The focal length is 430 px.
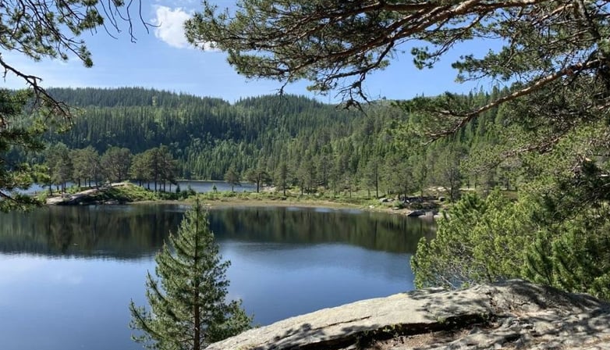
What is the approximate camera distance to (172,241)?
16.3 m

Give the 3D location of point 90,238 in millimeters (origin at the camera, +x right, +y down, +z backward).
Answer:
(-20874, 6198, -41645)

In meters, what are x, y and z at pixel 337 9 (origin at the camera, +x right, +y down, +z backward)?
(0.47, -2.41, -6.26)

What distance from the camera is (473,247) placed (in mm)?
17466

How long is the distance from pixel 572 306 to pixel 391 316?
2681 millimetres

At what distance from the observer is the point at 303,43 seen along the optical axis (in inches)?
279

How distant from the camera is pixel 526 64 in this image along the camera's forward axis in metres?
7.90

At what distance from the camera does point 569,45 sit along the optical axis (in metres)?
7.39

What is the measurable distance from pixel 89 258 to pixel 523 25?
115 ft

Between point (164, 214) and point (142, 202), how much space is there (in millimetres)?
17288

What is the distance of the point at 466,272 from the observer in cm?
1737

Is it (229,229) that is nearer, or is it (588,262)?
(588,262)

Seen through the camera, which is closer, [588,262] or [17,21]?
[17,21]

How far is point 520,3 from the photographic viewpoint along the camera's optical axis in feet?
20.3

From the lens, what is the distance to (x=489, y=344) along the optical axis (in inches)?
211

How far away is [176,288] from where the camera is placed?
15.4 meters

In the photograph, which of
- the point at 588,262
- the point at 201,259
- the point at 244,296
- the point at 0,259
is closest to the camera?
the point at 588,262

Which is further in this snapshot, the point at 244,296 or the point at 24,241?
the point at 24,241

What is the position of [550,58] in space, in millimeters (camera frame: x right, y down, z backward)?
(4377, -2081, -7665)

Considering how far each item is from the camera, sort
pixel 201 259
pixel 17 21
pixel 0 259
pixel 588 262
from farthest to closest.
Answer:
pixel 0 259 > pixel 201 259 > pixel 588 262 > pixel 17 21

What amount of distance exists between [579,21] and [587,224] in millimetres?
4947

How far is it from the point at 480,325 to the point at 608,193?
399 cm

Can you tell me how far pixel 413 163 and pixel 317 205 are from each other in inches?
765
